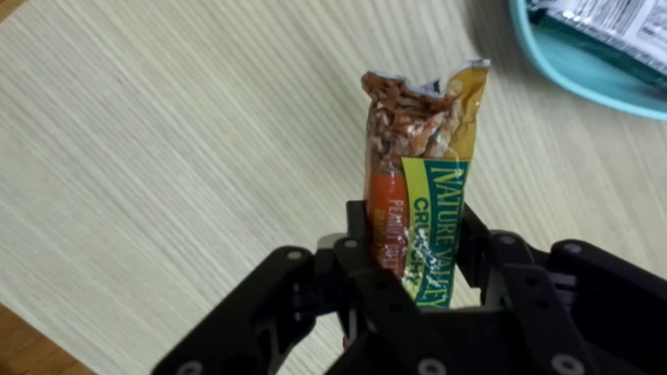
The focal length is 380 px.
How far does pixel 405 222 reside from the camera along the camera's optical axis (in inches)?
5.52

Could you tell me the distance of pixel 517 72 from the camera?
22.2 centimetres

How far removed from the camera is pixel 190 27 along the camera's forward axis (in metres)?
0.197

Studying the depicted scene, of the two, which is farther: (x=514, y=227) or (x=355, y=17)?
(x=514, y=227)

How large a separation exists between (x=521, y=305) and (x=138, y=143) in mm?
204

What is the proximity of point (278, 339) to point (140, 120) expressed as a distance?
0.518 ft

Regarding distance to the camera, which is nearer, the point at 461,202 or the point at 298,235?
the point at 461,202

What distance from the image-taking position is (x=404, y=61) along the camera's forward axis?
0.213 meters

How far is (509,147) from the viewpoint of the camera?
23.8 cm

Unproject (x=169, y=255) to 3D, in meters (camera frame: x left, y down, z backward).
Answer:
(0.104, 0.045, -0.237)

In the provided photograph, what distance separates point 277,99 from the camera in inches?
8.39

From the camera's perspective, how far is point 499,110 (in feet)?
0.751

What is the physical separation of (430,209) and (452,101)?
0.127ft

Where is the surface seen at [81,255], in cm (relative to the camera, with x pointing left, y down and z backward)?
(15.5, 4.4, -23.1)

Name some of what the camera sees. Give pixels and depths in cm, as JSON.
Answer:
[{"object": "granola bar", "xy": [417, 208], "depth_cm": 13.8}]

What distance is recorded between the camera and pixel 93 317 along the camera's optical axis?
0.245 m

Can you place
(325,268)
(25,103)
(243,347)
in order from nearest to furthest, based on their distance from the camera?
1. (243,347)
2. (325,268)
3. (25,103)

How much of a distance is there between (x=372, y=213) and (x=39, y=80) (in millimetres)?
187
